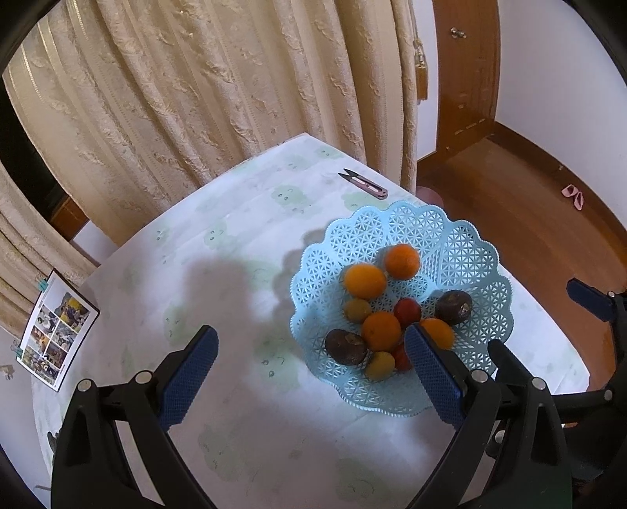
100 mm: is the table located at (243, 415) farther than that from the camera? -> yes
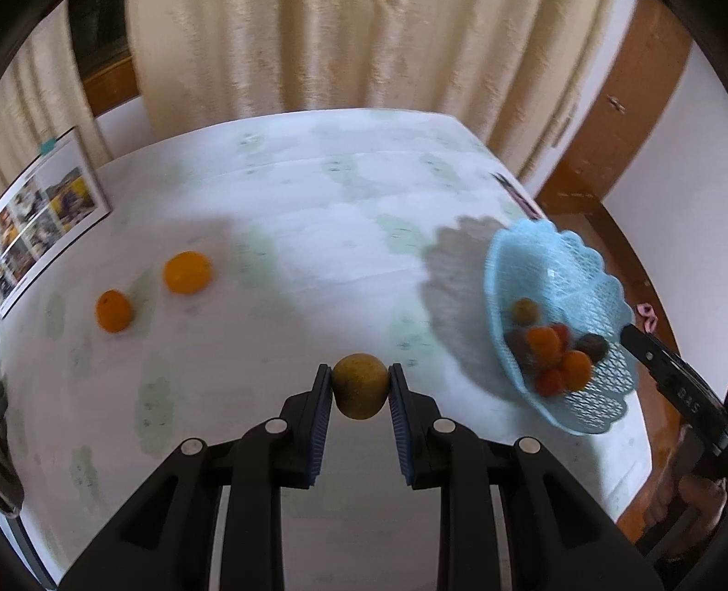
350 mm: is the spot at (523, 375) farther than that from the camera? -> no
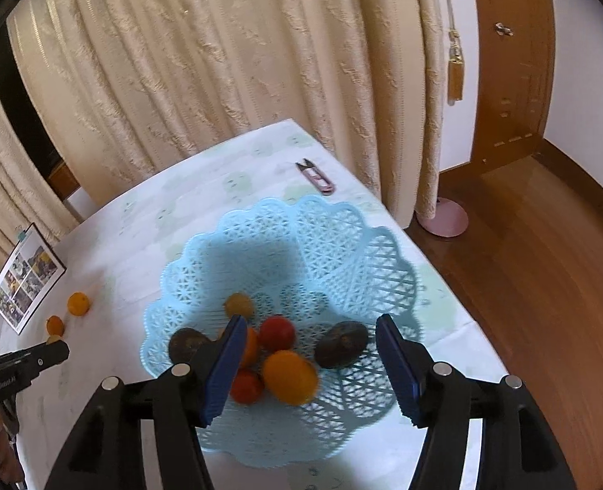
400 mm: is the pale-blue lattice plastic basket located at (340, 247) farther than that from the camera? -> no
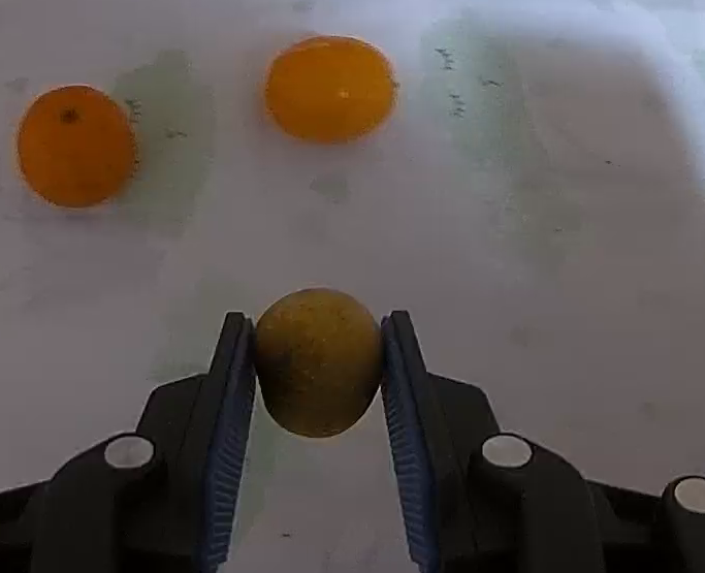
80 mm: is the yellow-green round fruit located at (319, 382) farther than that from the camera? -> yes
